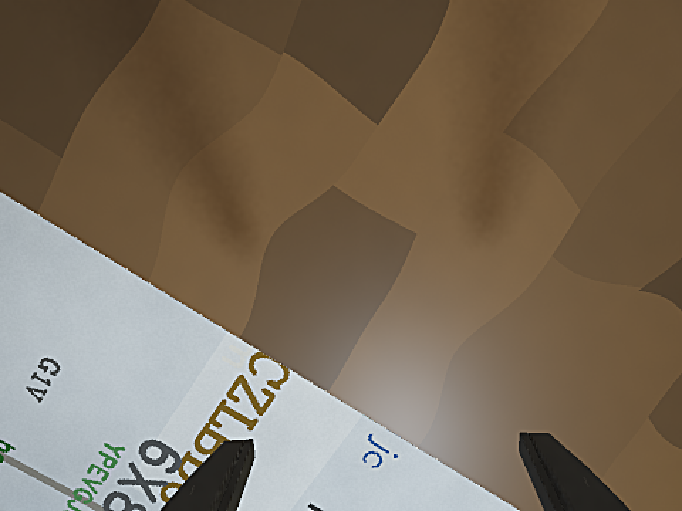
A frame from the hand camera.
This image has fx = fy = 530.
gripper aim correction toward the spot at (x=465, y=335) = right: 1.0 inches; up: 0.2 inches
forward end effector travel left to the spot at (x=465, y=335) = 2.0 inches
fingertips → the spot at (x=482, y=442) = 2.7 inches
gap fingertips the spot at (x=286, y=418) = 2.5 inches
